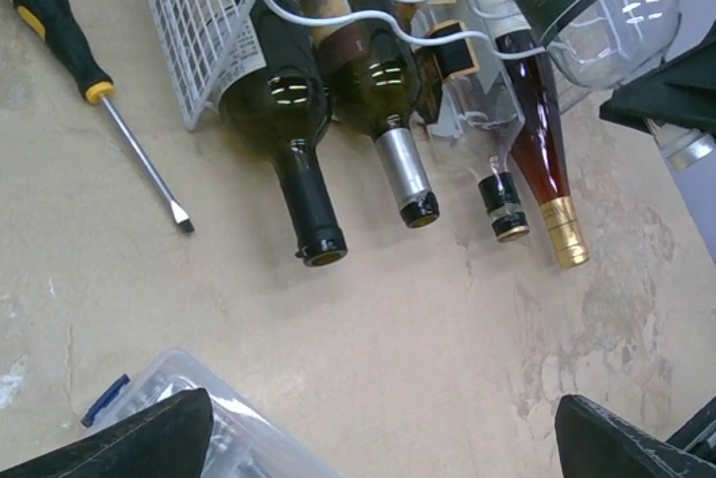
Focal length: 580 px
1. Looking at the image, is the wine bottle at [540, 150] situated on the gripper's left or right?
right
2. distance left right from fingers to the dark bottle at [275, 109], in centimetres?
left by 7.8 cm
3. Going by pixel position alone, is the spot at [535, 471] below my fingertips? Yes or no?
yes
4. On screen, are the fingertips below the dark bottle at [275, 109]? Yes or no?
yes
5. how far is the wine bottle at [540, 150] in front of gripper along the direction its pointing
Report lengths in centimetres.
38.8 cm
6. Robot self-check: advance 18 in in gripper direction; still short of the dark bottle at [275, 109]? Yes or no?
no
